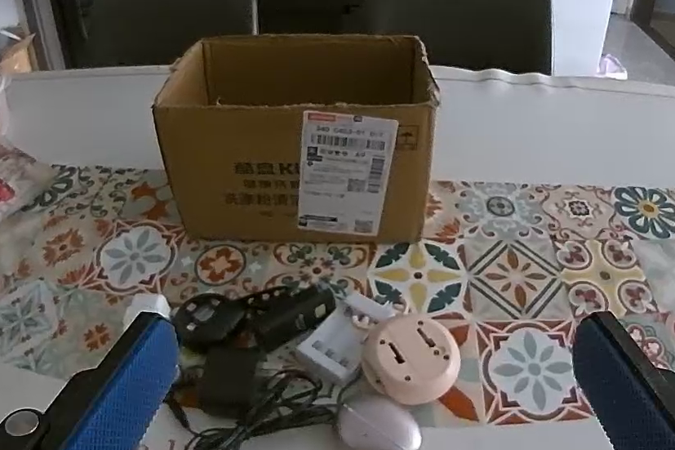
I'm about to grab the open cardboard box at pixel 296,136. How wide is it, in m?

0.238 m

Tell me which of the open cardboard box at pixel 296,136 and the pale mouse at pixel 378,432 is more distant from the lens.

the open cardboard box

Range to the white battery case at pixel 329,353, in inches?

14.9 in

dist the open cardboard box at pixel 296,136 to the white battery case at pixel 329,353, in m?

0.176 m

